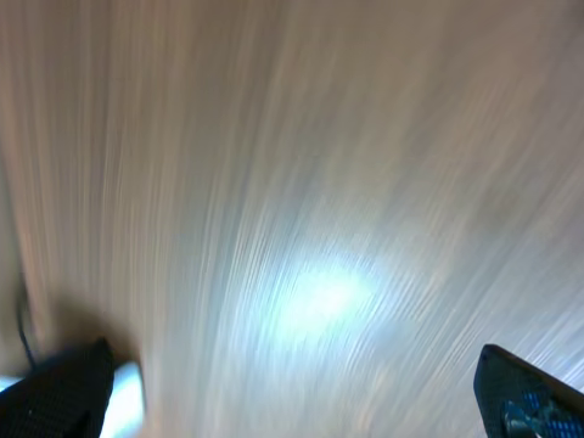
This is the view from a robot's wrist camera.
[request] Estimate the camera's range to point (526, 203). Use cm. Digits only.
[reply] 21.8
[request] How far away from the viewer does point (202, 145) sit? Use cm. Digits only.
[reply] 27.8
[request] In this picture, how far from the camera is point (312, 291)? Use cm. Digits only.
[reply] 29.6
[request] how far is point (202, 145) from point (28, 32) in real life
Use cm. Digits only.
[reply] 16.0
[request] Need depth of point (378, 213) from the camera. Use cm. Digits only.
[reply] 25.2
